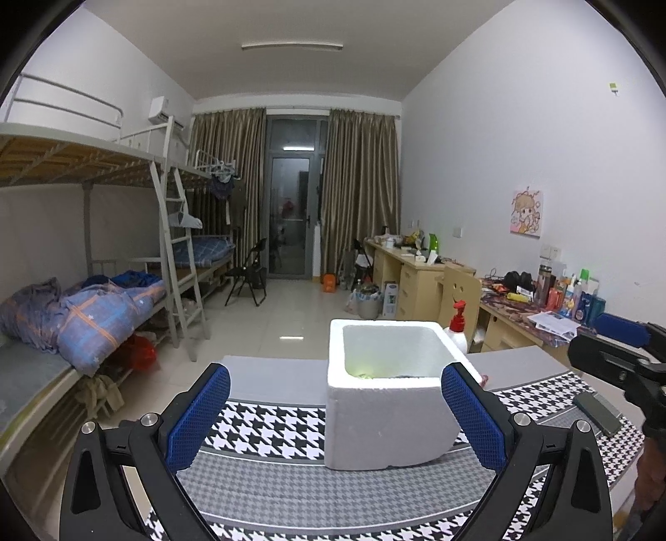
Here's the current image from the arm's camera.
Need depth of the surface at 164,284 from the camera. Use meters. A rough figure will do.

1.6 m.

Find how much deeper the surface at 444,310 is than the white foam box at 386,399 in this image. Use meters. A rough figure will do.

1.1 m.

Distance of the surface at 392,166 from the lens? Use meters. A rough figure will do.

3.5 m.

Can you see a houndstooth cloth? Return a boolean.

True

